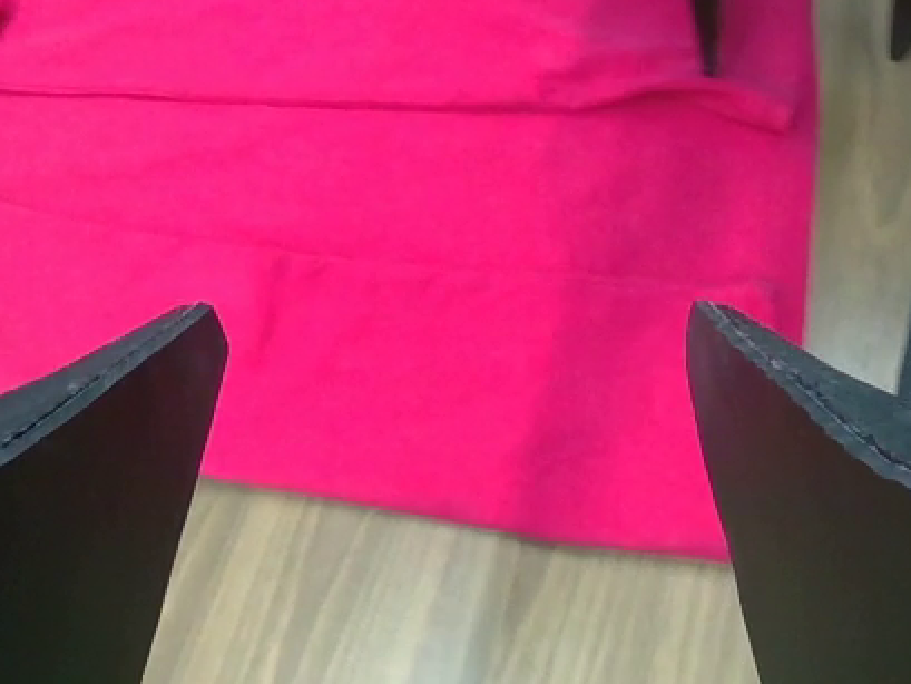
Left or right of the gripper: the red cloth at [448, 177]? Left.
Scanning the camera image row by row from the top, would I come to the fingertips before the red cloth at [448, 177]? No.
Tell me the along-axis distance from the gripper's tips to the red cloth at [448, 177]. 173 millimeters.
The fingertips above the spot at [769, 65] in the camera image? No.
